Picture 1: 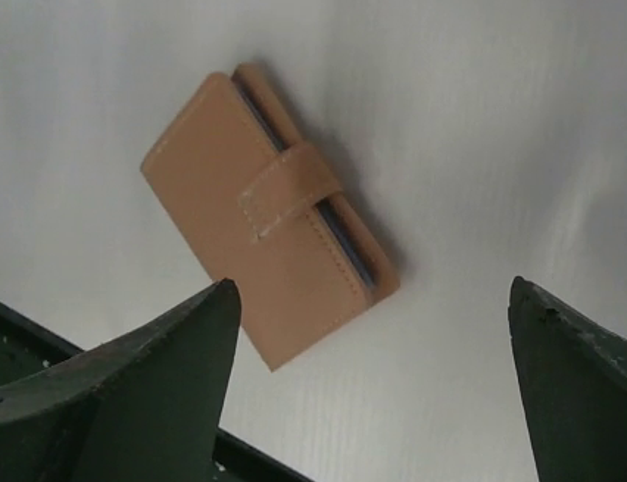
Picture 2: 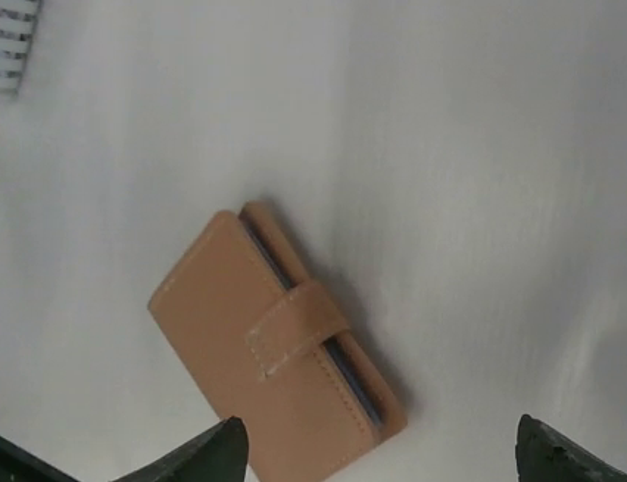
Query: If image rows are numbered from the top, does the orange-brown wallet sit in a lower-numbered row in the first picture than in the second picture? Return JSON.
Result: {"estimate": "yes"}
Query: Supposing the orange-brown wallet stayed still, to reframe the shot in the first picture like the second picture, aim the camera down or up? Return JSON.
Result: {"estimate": "up"}
